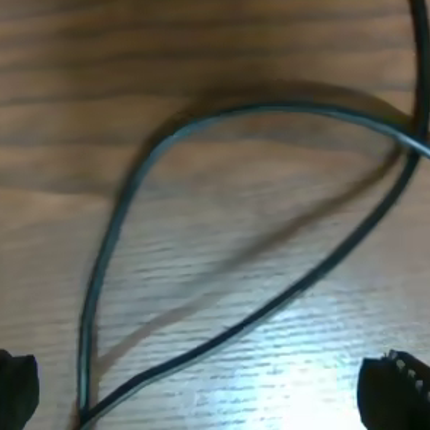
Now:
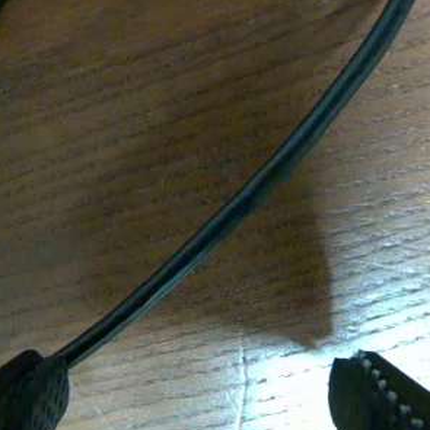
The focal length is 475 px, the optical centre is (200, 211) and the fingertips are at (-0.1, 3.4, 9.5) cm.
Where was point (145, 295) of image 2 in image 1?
[226, 332]
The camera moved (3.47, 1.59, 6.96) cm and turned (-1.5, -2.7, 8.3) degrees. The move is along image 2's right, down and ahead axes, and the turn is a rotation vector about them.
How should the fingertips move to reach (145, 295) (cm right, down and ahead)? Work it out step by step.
Match in image 1: (226, 332)
Lens distortion: small
Without the rotation = (226, 332) rotated by (1.5, 2.7, -8.3) degrees = (265, 313)
Shift in x = 265 − 145 = 120 px
Pixels from centre = 265 − 200 = 65 px
Depth = (focal length × move right − pixels from centre × move ahead) ÷ shift = (475 × 3.47 − 65 × 6.96) ÷ 120 = (1648.25 − 452.4) ÷ 120 = 1195.85 ÷ 120 = 10.0 cm
Right of the camera = (x − centre x) × depth ÷ focal length = (145 − 200) × 10.0 ÷ 475 = -1.2 cm
Down from the camera = (y − centre y) × depth ÷ focal length = (295 − 211) × 10.0 ÷ 475 = 1.8 cm
Offset = (right, down, depth) − fingertips = (-1.2, 1.8, 10.0) − (-0.1, 3.4, 9.5) = (-1.1, -1.6, 0.5) cm
Between the fingers? maybe
